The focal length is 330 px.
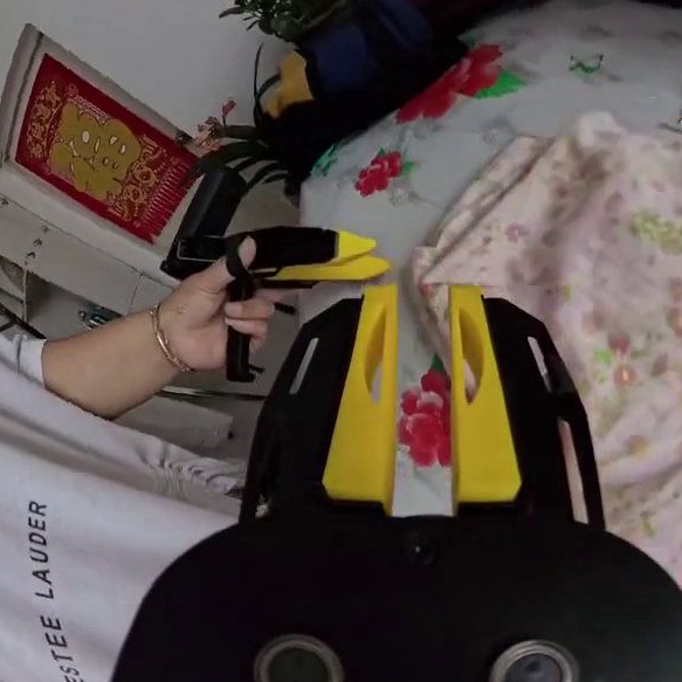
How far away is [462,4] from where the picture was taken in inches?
17.83

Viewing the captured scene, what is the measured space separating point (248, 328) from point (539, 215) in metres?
0.381

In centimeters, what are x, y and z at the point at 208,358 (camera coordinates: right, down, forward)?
(-16.3, 2.4, 39.5)

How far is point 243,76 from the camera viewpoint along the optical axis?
1.176m

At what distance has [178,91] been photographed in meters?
1.210

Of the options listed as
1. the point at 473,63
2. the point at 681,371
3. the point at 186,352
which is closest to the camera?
the point at 681,371

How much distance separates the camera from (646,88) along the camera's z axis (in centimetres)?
22.9

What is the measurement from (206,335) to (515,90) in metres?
0.628

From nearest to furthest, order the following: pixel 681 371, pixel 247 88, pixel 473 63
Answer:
pixel 681 371 < pixel 473 63 < pixel 247 88

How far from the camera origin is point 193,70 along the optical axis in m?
1.128

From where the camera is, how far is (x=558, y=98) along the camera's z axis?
34.2 cm

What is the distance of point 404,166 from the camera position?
0.565m

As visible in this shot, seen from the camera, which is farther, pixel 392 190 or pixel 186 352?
pixel 392 190

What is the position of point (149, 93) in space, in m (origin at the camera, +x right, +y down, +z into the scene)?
(-1.010, -1.131, 1.190)

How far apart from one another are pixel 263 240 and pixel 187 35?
149.0 cm

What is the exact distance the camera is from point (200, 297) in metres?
0.359

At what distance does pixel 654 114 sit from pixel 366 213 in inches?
20.43

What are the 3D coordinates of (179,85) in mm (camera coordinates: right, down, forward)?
(-837, -1145, 1185)

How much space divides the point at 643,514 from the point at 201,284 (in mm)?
482

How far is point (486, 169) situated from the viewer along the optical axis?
16.30 inches

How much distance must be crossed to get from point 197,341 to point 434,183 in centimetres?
43.4

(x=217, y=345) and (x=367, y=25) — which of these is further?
(x=367, y=25)
